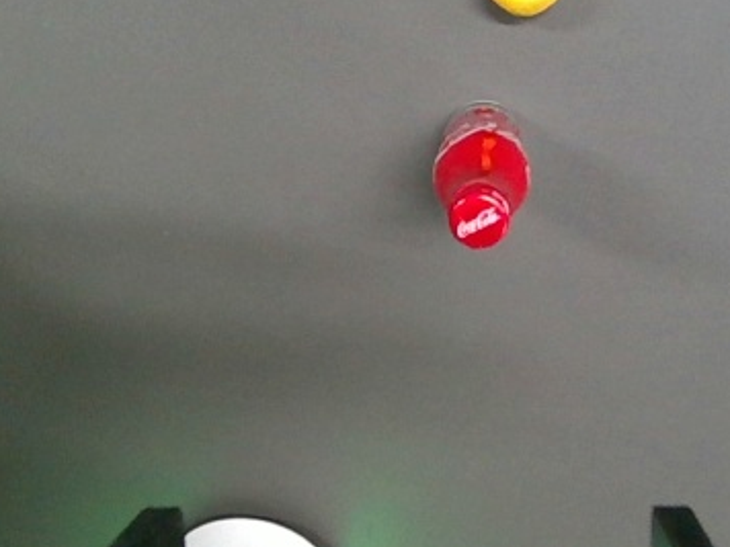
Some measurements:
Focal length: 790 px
**Not the pixel distance, the real one: how far is pixel (612, 265) from the coke bottle located at (482, 179)? Reply in plain English.**
Straight-line distance, pixel (612, 265) to the coke bottle located at (482, 179): 21.1 centimeters.

**In this picture, how far from the camera is pixel (489, 31)? Use a full sentence.**
The depth of pixel (489, 31) is 49.4 centimeters.

**how far behind pixel (612, 265), depth-wise, is pixel (58, 476)? Use a full sentence.**
Along the optical axis, pixel (58, 476) is offset behind pixel (612, 265) by 12.3 centimeters.

**For the log: distance between pixel (148, 236) and pixel (230, 537)? Use a full sentence.**
The straight-line distance between pixel (148, 236) and pixel (230, 537) is 24.3 centimeters.

**Distance, pixel (394, 334) to pixel (58, 476)? Tell me briefly.**
Straight-line distance, pixel (394, 334) to pixel (58, 476): 29.9 centimeters.

**How far is the coke bottle located at (482, 179) from where the picture was taken? Use a full sentence.**
The range from the camera to the coke bottle located at (482, 179) is 36.7 centimeters.

**Measure pixel (489, 31) to pixel (44, 246), straight line. Use a full sentence.**
The real-world distance between pixel (489, 31) and pixel (44, 246) is approximately 34.7 centimeters.

**Quick one: depth of pixel (44, 246)? Use a full sentence.**
From the viewpoint of this photo, pixel (44, 246) is 59.0 centimeters away.

